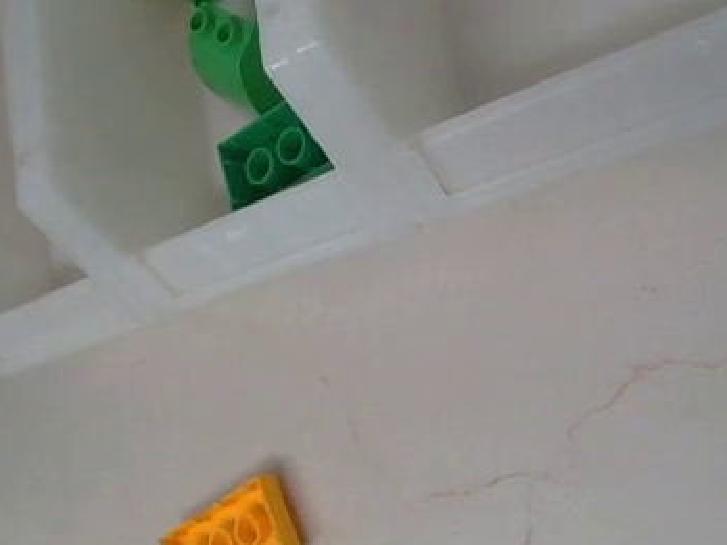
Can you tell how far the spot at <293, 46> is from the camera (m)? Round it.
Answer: Roughly 0.22m.
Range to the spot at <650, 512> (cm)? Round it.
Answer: Looks like 23cm.
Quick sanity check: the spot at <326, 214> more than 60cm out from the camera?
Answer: no
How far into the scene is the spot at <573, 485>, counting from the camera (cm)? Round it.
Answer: Approximately 24cm.
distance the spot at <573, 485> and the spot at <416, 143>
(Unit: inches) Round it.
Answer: Approximately 4in.
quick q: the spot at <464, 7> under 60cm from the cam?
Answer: yes
